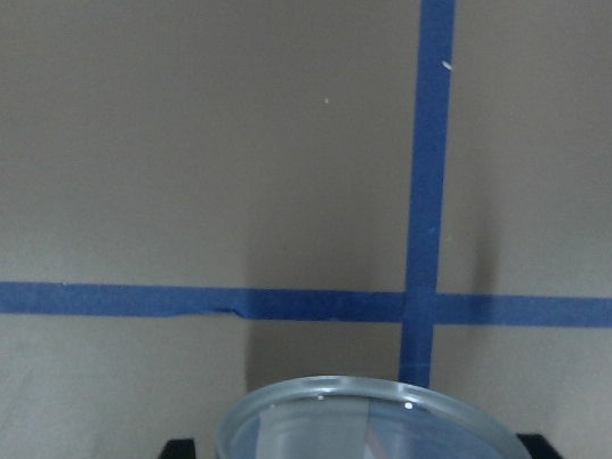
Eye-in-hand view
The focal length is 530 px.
How much left-right adjustment before the fingers are lined up with the tennis ball bucket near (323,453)?
0.8 centimeters left
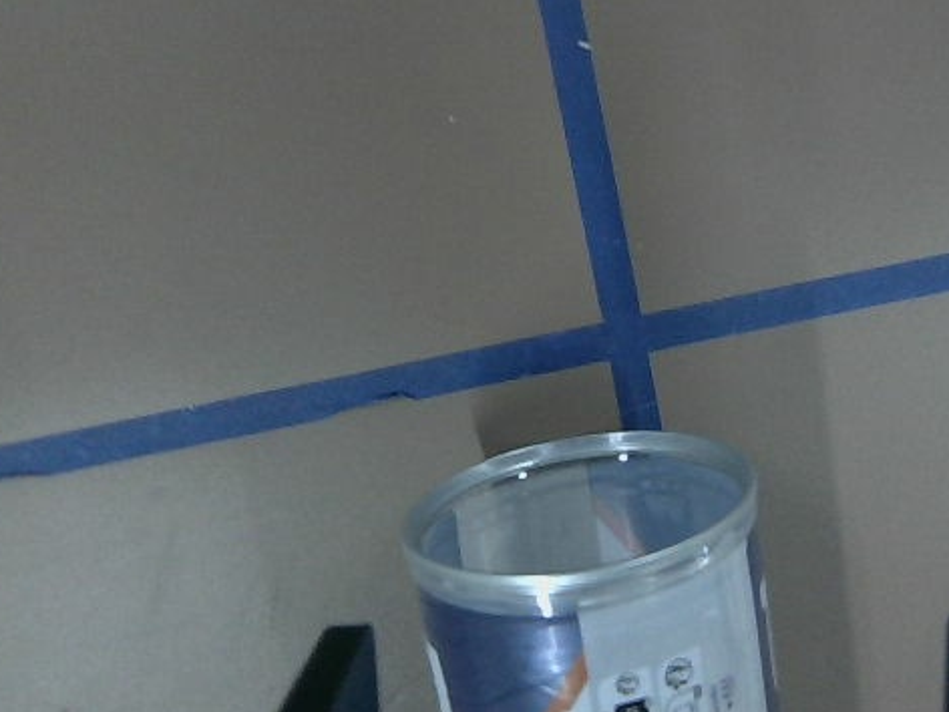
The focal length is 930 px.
How much left-right adjustment before the fingers are lined up with the tennis ball bucket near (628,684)?
0.4 centimeters left
